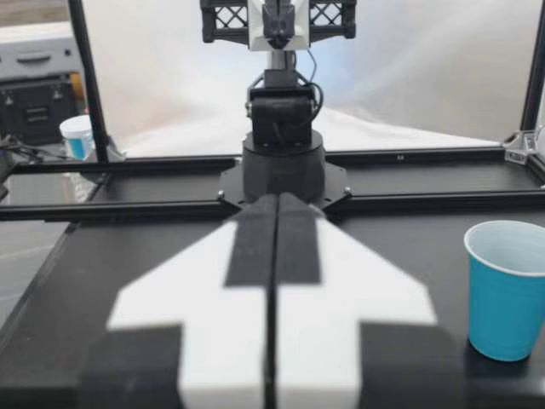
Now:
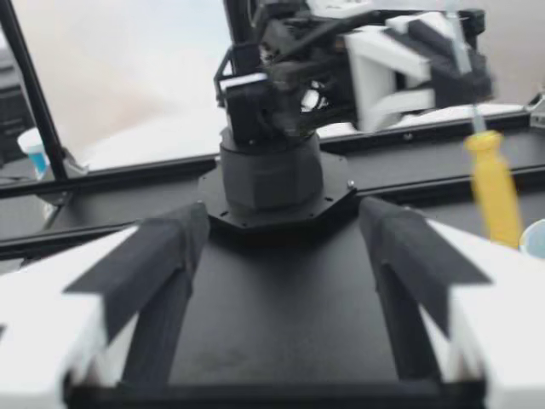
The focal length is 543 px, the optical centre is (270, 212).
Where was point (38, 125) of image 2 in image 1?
[90, 114]
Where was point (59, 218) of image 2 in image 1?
[99, 193]
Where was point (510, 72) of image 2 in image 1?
[492, 112]
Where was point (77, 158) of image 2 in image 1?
[117, 146]
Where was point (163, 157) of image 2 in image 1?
[190, 153]
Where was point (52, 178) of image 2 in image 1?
[95, 160]
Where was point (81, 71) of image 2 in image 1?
[131, 73]
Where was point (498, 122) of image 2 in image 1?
[478, 153]
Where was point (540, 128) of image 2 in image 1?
[513, 162]
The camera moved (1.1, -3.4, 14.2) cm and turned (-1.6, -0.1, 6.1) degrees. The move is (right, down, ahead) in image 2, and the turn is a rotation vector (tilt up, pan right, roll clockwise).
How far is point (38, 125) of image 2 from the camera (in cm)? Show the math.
Same point in image 1: (90, 114)
Lens distortion: small
Without the rotation = (90, 114) rotated by (1.6, 0.1, -6.1) degrees = (80, 118)
Disparity in x = 80 - 38 = 42 px
Pixels from centre = 80 - 270 = -190 px
Depth = (focal length × move right - pixels from centre × move ahead) / disparity = (543 × 1.1 - (-190) × 14.2) / 42 = (597.3 - (-2698)) / 42 = 3295.3 / 42 = 78.5 cm
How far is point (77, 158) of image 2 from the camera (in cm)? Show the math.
Same point in image 1: (117, 146)
Lens distortion: small
Without the rotation = (117, 146) rotated by (1.6, 0.1, -6.1) degrees = (111, 147)
Disparity in x = 111 - 77 = 34 px
Pixels from centre = 111 - 270 = -159 px
Depth = (focal length × move right - pixels from centre × move ahead) / disparity = (543 × 1.1 - (-159) × 14.2) / 34 = (597.3 - (-2257.8)) / 34 = 2855.1 / 34 = 84.0 cm
